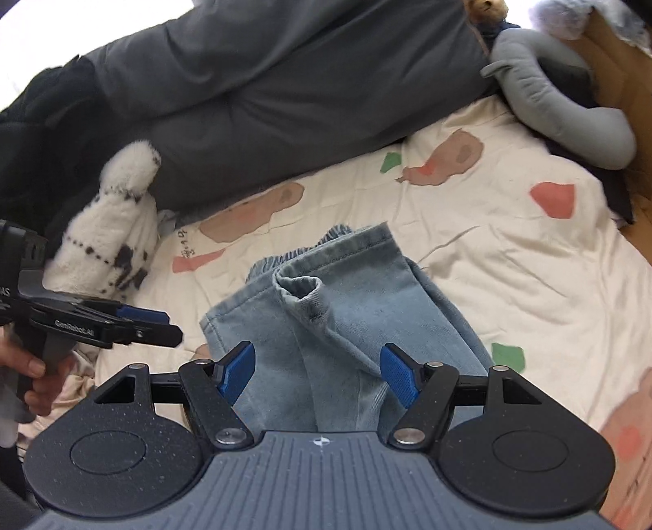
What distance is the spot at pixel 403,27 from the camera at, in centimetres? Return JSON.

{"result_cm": 36.1}

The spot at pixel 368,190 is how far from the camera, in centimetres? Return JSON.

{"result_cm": 46.9}

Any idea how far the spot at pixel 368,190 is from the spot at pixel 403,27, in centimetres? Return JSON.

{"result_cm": 30.3}

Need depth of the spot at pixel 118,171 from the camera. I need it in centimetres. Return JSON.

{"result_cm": 42.5}

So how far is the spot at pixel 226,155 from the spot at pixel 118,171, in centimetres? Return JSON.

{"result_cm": 20.9}

